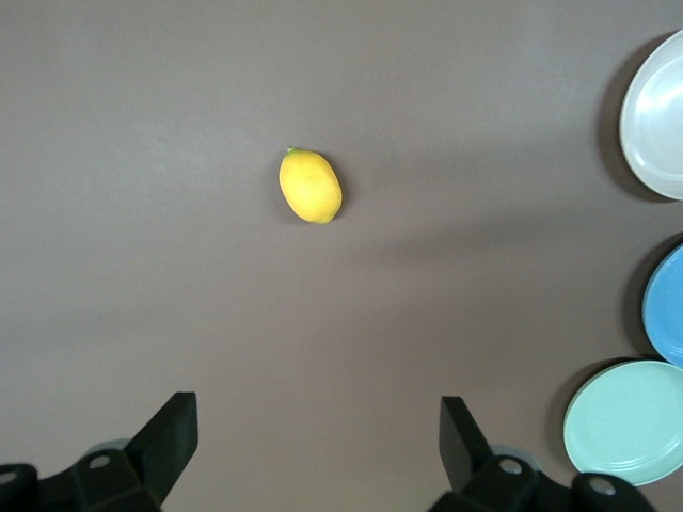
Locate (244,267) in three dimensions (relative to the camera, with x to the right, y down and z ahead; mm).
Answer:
(-127, 8, 528)

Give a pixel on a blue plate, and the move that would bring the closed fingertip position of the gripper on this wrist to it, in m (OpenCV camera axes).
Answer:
(667, 304), offset (0.433, -0.005, 0.372)

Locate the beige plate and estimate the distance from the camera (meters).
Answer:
(656, 118), 0.487 meters

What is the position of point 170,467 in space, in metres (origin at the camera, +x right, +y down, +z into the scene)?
(-0.055, 0.066, 0.130)

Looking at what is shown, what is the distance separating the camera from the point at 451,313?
54.7 cm

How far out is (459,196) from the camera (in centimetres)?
51.2

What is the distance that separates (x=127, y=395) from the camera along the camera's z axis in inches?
22.28

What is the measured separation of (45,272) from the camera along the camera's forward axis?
1.719ft

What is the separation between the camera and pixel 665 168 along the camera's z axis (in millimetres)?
497

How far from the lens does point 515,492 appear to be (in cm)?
9.5

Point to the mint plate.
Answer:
[630,421]

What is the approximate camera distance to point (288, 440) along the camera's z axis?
58.6cm

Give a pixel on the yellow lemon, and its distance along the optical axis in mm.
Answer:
[311, 187], 448 mm

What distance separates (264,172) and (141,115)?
0.156 metres

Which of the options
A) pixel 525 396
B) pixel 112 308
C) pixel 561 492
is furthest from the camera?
pixel 525 396

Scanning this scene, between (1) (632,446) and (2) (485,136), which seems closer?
(2) (485,136)

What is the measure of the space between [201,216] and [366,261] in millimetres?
214

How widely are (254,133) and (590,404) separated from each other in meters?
0.579

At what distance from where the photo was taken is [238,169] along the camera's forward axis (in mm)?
500

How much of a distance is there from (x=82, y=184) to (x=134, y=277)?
5.09 inches

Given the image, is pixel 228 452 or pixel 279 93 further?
pixel 228 452
